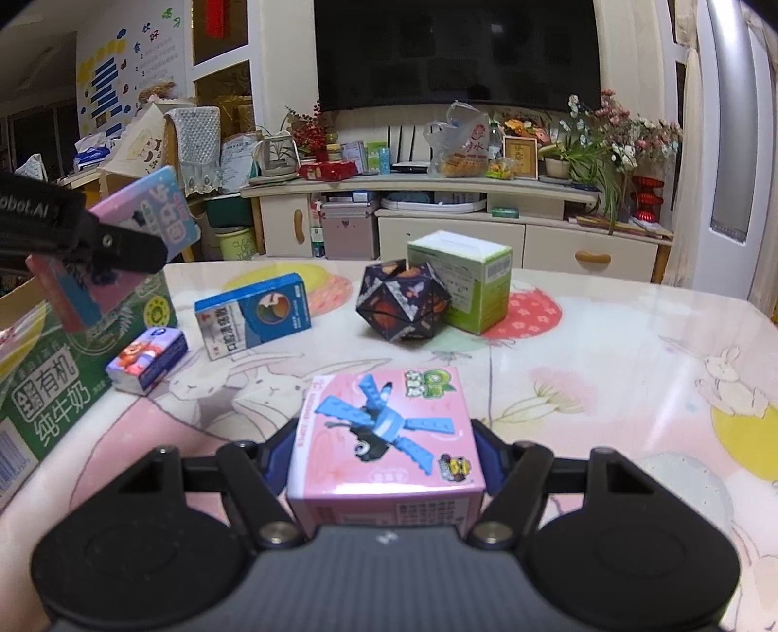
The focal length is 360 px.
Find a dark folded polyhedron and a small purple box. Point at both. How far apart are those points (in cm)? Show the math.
Dark folded polyhedron: at (401, 302), depth ≈ 26.8 cm
Small purple box: at (149, 358), depth ≈ 25.1 cm
Difference in the image plane ≈ 21.1 cm
Depth difference = 26.8 - 25.1 = 1.7 cm
Straight-line distance = sqrt(difference in the image plane^2 + depth difference^2) = sqrt(21.1^2 + 1.7^2) = 21.2 cm
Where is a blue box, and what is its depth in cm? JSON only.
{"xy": [253, 316], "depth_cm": 28.9}
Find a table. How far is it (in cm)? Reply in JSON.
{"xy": [608, 350], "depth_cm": 26.7}
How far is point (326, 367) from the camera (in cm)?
27.1
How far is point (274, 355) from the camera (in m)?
0.289
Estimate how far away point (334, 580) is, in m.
0.044
